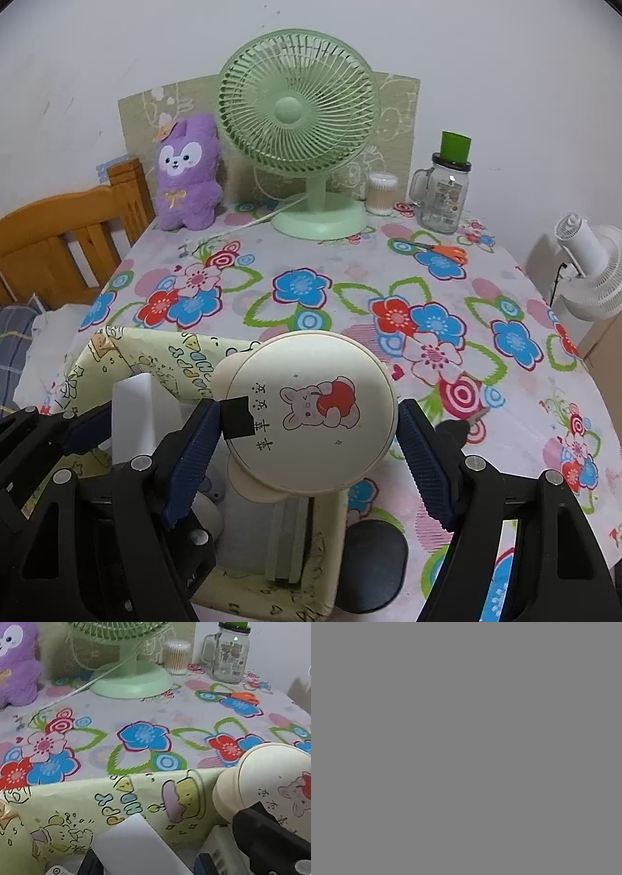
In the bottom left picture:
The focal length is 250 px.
What is the depth value of the open pale-yellow cartoon-print storage box seen at <80, 809>?
Answer: approximately 15.5 centimetres
What is the true 3D distance from point <236, 720> to the open pale-yellow cartoon-print storage box seen at <80, 809>?
Answer: approximately 34.0 centimetres
In terms of distance from the camera, by what margin does point <308, 652> exceed point <199, 673>?
Answer: approximately 16.7 centimetres
how far away is point <27, 699> from the camera in this shot
Answer: approximately 43.5 centimetres
I want to know how far point <183, 631> is from the camera.
Answer: approximately 58.8 centimetres
